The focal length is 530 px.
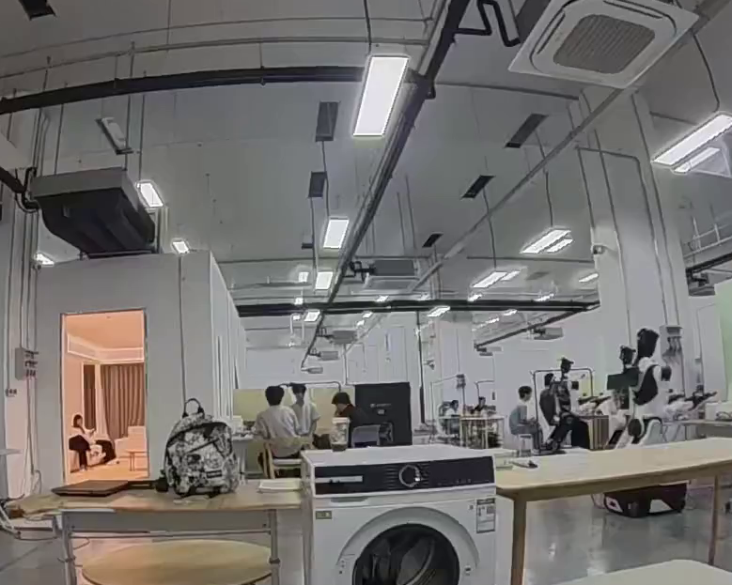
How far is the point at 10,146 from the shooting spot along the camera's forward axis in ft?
12.951

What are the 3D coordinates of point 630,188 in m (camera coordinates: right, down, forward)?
(3.665, -1.534, 6.931)

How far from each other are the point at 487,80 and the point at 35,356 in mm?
7022

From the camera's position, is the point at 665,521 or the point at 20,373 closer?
the point at 665,521

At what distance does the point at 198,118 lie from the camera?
7378 millimetres

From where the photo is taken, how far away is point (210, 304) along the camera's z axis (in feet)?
21.378

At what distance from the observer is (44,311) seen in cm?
602.9

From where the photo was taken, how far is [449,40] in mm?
3841

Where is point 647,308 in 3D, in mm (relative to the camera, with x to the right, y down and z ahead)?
(3703, 74, 6520)

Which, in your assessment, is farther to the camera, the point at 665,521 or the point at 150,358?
the point at 150,358

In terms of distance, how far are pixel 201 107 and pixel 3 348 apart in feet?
13.846

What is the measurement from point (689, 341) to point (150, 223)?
7183mm

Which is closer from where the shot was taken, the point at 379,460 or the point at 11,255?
the point at 379,460

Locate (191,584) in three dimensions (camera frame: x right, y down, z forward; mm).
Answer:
(-555, 955, 1503)

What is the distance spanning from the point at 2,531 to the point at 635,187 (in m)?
8.500

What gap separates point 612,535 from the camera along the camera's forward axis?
3.558m

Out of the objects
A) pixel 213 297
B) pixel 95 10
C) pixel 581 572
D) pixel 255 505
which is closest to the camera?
pixel 255 505

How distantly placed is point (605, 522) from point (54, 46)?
7354mm

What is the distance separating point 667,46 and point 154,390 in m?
6.226

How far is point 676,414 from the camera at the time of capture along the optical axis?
4.074m

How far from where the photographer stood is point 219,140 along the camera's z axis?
26.213 feet

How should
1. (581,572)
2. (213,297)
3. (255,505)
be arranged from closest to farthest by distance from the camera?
(255,505) → (581,572) → (213,297)

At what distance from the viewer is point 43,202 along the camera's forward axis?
493.8 cm
